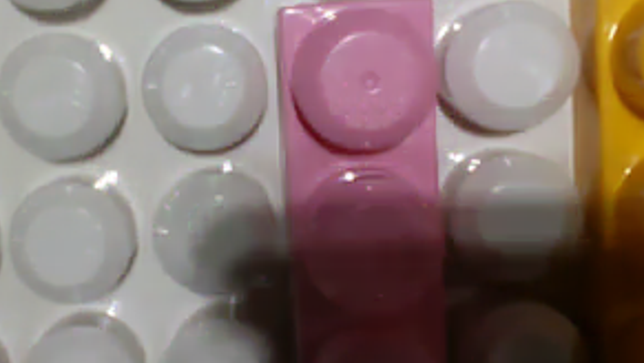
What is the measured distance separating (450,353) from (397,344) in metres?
0.022

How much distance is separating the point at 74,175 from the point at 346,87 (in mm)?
66

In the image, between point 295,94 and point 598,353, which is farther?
point 598,353

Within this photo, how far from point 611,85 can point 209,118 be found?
8.4 cm

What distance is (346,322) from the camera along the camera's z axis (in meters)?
0.219

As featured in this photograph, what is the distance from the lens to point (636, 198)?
0.218m

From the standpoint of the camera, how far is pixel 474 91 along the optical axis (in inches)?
8.67

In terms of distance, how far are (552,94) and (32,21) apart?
0.114 meters

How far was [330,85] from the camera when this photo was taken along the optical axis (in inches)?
8.07

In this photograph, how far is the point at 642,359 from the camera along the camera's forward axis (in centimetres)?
21.9

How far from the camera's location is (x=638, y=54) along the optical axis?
21.0 cm

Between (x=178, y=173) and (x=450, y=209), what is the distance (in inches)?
2.43

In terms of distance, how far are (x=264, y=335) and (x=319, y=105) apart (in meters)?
0.055

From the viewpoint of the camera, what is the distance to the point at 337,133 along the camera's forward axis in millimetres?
207

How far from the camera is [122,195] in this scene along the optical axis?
227 mm

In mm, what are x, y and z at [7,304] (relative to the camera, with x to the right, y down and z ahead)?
(-73, 29, 226)

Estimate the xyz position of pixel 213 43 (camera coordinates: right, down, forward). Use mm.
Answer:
(-23, -30, 215)

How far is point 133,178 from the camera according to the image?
0.227 metres

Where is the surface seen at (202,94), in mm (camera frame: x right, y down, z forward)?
(-26, -19, 214)
